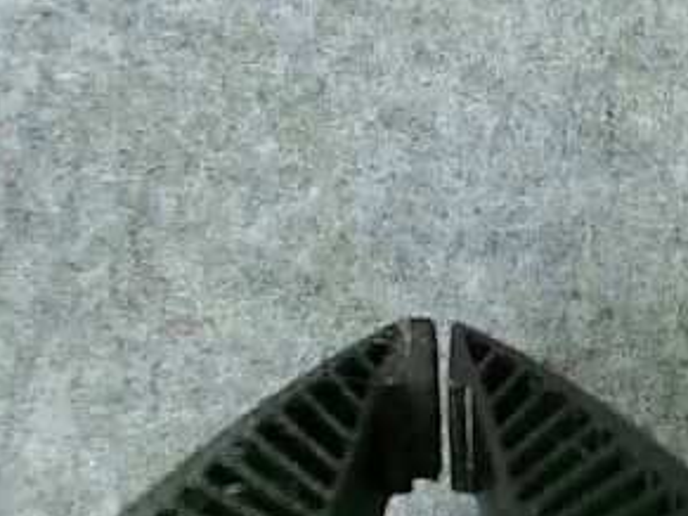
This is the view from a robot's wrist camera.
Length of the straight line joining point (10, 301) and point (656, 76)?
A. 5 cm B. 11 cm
B
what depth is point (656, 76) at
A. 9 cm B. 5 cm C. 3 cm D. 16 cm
D
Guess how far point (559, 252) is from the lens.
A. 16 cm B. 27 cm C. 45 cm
A
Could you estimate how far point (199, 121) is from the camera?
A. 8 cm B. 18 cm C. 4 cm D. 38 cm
B
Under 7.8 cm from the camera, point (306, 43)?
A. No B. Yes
A
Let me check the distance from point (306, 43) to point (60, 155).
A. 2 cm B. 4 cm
B
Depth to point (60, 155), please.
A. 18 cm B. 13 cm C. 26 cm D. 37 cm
A
